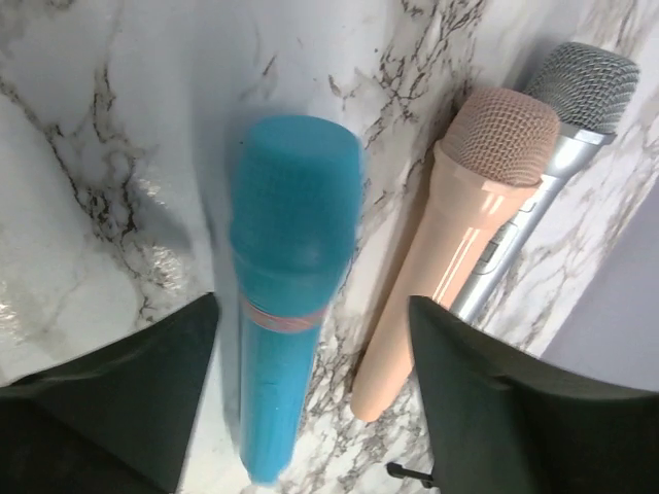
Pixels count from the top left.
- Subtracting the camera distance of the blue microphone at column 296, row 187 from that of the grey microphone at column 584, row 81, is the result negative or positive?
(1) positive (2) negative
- (1)
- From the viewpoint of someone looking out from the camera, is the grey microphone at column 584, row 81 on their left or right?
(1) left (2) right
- (2)
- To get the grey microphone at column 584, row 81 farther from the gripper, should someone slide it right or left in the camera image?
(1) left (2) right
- (2)
